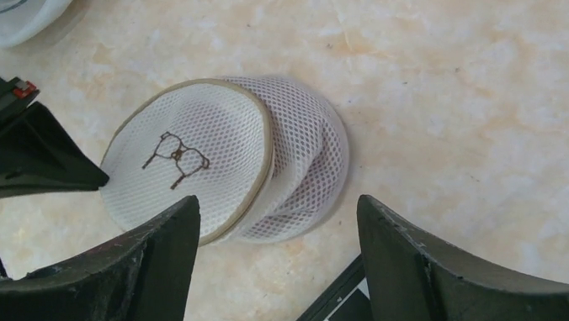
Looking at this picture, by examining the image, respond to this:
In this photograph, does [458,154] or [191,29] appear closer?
[458,154]

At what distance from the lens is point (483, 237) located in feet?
0.956

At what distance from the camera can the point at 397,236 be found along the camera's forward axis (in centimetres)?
10.0

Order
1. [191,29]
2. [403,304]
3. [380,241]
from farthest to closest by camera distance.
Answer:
[191,29] → [380,241] → [403,304]

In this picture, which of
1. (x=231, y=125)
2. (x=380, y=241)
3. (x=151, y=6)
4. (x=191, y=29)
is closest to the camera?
(x=380, y=241)

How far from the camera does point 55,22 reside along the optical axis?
0.508m

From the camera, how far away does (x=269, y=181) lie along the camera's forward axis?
273mm

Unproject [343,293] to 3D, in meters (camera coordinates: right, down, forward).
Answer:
(0.048, 0.107, 0.292)

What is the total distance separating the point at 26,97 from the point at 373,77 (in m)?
0.287

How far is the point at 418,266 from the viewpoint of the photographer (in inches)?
3.29

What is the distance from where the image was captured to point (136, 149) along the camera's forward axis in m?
0.311

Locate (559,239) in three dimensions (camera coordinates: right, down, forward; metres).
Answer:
(0.212, 0.061, 0.277)

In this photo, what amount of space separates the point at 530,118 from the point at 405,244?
11.05 inches

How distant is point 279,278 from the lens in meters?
0.330

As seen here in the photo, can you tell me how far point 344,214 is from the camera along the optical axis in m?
0.328

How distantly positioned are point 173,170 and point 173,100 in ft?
0.210

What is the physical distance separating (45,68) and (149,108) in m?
0.275

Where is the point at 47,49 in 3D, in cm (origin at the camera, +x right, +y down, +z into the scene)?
(-32.7, -15.3, 49.8)

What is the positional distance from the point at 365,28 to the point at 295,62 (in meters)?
0.080

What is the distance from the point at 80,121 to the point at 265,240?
29.1cm

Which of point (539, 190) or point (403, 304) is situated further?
point (539, 190)

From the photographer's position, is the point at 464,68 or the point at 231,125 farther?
the point at 464,68

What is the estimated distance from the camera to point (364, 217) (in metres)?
0.140
